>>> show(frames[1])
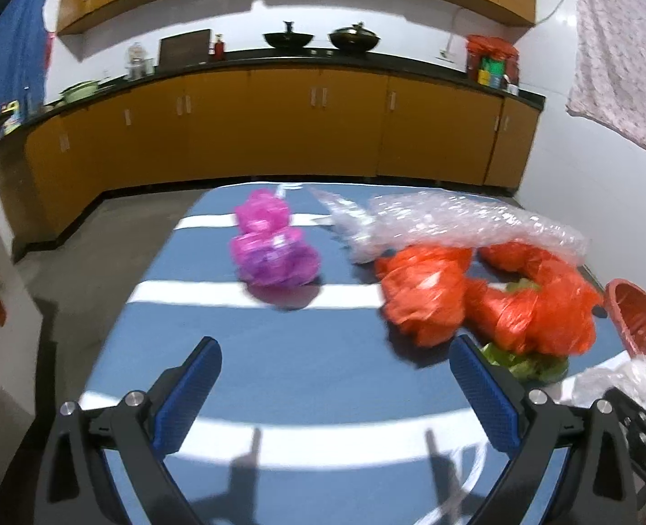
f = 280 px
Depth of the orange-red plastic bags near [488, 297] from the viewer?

Approximately 7.4 in.

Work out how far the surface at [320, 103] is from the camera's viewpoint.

Approximately 52.3 in.

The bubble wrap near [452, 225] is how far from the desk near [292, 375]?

Approximately 6.1 in.

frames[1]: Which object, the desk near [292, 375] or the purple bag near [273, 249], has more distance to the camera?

The purple bag.

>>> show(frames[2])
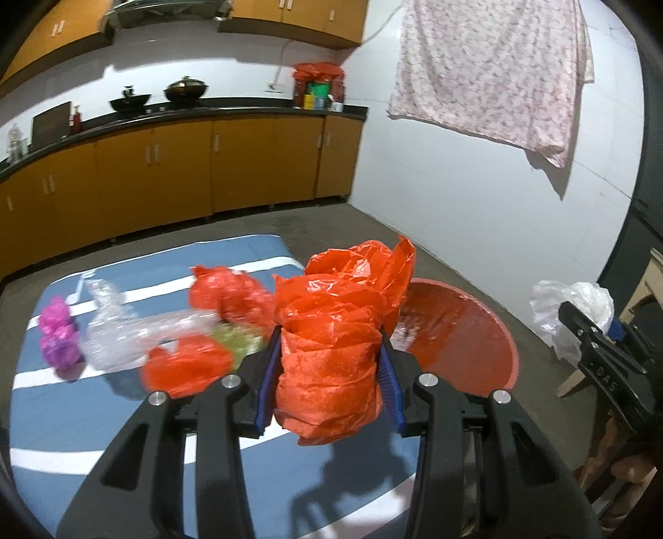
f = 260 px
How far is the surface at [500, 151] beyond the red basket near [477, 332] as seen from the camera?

Approximately 23.7 in.

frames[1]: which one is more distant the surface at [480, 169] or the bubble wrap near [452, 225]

The surface at [480, 169].

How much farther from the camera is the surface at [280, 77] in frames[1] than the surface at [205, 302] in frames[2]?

37.0 in.

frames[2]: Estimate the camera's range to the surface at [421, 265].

Approximately 59.0 in.

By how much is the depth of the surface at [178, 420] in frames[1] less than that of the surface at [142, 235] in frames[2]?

50.6 in.

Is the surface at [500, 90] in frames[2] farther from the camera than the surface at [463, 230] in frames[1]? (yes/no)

Yes.

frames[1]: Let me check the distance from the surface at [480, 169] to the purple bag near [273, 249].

Approximately 73.9 in.

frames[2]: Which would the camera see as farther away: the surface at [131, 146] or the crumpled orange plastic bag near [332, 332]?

The surface at [131, 146].

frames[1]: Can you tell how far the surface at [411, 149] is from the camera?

Approximately 59.7 in.

